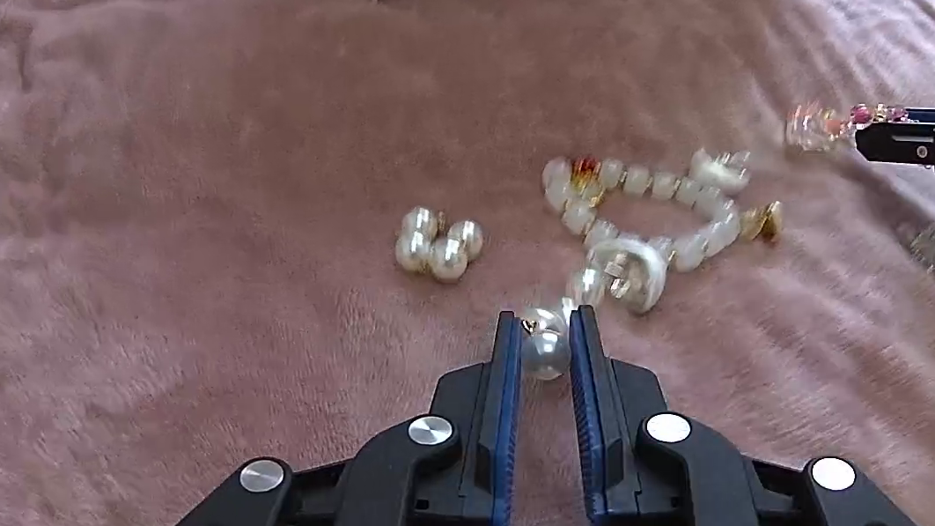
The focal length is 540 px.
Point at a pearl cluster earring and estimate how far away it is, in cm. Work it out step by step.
Position in the image: (430, 246)
Edge pixels: (398, 234), (477, 257)
Apparent size = √((477 − 398)² + (257 − 234)²) = 82 px
Actual size ≈ 2.6 cm
Distance = focal length × actual size / apparent size = 540 × 2.6 / 82 = 17.1 cm
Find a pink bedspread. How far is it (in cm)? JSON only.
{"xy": [126, 178], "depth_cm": 16.7}
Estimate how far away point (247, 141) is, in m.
0.187
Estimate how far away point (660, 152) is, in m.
0.214
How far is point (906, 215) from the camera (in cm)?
20.9
